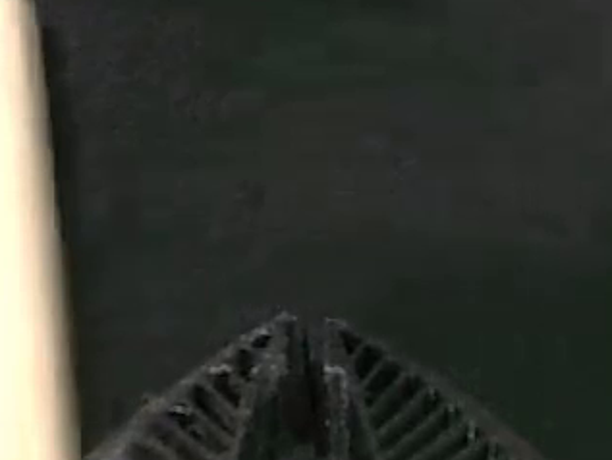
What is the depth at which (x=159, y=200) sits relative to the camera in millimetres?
160

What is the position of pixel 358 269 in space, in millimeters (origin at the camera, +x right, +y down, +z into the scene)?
(9, 7, 157)

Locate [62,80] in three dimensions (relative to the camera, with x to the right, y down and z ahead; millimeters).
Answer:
(-44, -27, 163)

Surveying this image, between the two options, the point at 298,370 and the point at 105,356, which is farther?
the point at 105,356

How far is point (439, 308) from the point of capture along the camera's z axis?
156 mm

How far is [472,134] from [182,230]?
0.06 metres

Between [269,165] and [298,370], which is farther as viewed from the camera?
[269,165]

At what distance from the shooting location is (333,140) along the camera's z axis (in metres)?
0.16

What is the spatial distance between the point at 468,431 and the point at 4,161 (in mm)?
98

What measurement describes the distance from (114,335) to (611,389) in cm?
8.8

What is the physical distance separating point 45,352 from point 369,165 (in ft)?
0.21

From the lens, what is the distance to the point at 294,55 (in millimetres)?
163

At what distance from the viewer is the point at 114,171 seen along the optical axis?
0.16m

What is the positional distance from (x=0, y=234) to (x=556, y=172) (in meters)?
0.10

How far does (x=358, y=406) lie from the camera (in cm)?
11.2

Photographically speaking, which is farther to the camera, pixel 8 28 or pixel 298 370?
pixel 8 28

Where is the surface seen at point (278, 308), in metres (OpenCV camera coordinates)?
(-0.005, 0.014, 0.157)

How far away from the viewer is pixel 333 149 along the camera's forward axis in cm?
16.0

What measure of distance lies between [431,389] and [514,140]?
65 millimetres

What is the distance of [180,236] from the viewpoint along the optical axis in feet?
0.52

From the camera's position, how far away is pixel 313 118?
0.16m
